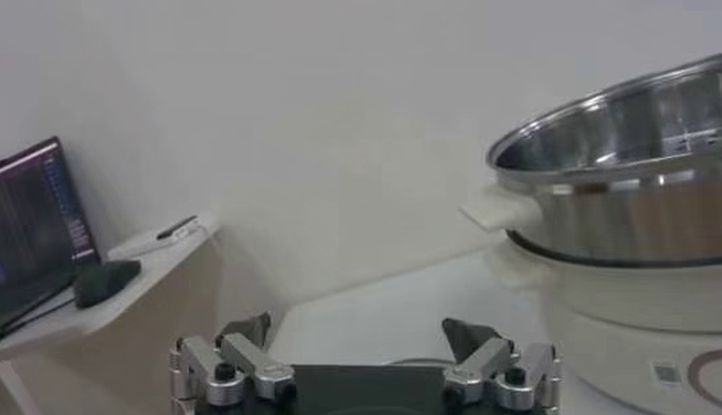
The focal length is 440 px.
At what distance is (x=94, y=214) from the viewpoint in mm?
874

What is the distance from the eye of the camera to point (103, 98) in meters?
0.810

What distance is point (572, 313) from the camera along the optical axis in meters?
0.383

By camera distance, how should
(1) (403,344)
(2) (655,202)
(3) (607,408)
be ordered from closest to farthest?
(2) (655,202), (3) (607,408), (1) (403,344)

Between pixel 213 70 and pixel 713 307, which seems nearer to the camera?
pixel 713 307

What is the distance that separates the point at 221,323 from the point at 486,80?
2.187ft

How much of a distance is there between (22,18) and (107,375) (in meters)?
0.754

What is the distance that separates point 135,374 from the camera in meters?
0.942

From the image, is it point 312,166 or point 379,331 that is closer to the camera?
point 379,331

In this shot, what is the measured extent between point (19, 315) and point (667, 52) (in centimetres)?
102.7

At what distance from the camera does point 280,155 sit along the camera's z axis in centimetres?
77.8

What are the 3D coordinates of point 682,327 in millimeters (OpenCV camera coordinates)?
(223, 83, 313)

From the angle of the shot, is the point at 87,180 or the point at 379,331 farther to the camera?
the point at 87,180

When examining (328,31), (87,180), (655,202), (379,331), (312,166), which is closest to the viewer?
(655,202)

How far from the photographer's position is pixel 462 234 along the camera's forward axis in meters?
0.758

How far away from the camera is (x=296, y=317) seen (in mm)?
774

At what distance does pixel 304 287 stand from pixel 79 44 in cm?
61.1

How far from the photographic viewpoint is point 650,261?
0.300 m

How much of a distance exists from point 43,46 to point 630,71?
1006mm

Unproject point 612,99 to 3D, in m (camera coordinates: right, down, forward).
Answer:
(0.279, -0.119, 0.505)

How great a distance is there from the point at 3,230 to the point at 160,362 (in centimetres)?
42.8

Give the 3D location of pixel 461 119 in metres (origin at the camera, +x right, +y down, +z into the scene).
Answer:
(0.159, -0.139, 0.717)

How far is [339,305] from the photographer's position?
0.756 meters
